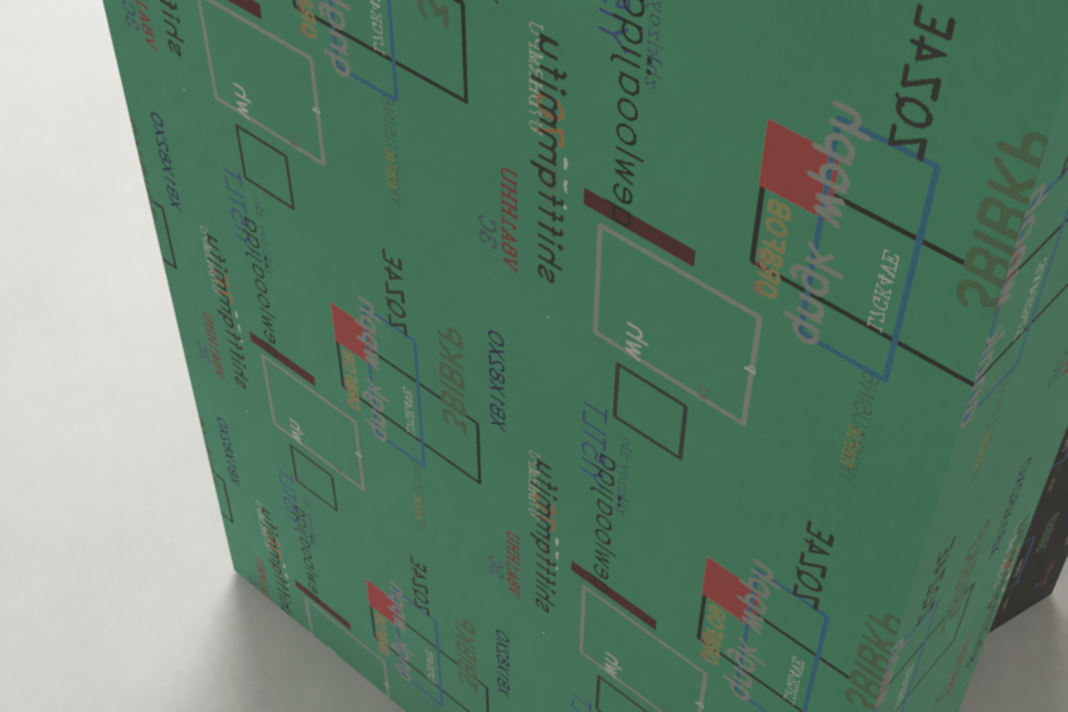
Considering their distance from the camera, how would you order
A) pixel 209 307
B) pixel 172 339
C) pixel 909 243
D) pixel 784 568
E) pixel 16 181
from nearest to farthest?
pixel 909 243
pixel 784 568
pixel 209 307
pixel 172 339
pixel 16 181

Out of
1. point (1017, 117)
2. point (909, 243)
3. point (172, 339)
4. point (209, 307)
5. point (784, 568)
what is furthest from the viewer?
point (172, 339)

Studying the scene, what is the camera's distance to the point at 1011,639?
0.435 m

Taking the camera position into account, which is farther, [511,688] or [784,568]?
[511,688]

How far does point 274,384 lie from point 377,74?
11.7cm

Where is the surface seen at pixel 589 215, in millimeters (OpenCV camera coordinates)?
(9, -22, 241)

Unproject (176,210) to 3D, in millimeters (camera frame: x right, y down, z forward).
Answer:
(-78, -32, 341)

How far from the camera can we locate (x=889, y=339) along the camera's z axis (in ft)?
0.690

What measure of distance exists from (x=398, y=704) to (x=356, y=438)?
10.7 cm

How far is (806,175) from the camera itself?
204 mm

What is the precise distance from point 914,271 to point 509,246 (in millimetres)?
80

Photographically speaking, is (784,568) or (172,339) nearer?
(784,568)

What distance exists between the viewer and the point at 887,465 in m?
0.225

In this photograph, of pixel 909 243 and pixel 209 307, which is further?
pixel 209 307

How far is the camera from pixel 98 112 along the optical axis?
59.9 cm

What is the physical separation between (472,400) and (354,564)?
10.2cm

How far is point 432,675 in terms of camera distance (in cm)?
39.0

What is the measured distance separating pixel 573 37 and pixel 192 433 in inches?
11.71

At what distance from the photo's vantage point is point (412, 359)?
1.002 ft

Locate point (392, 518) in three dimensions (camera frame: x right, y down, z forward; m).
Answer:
(-0.032, 0.037, 0.354)

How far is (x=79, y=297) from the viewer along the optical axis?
0.529m

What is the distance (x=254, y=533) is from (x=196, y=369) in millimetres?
58

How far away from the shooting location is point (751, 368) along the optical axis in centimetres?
23.4
